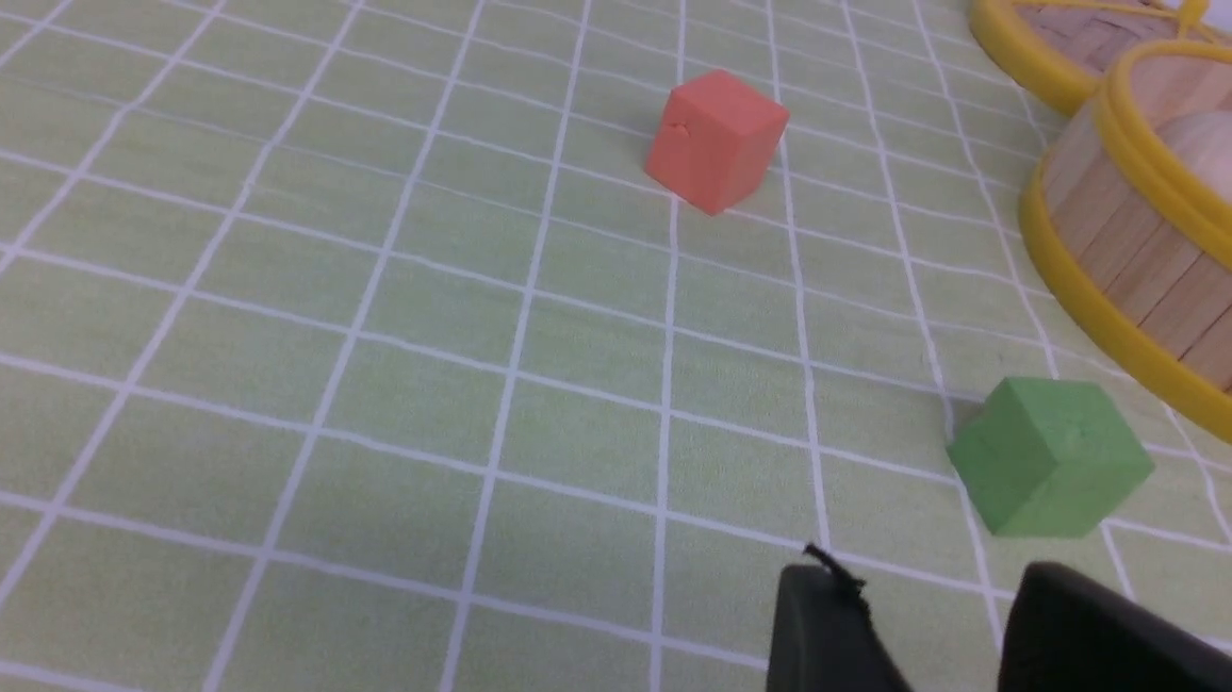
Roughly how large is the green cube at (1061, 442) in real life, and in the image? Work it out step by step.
Physical size ≈ 5.2 cm
Edges: (982, 518), (1110, 396)
Size in pixels = √((1110 - 982)² + (518 - 396)²) = 177 px
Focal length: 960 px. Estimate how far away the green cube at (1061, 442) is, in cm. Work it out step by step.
Distance = focal length · physical size / size in pixels = 960 · 5.2 / 177 = 28.2 cm
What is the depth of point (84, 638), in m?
0.196
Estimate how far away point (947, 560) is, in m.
0.276
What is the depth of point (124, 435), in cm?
23.3
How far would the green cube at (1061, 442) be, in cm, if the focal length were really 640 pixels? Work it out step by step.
Distance = focal length · physical size / size in pixels = 640 · 5.2 / 177 = 18.8 cm
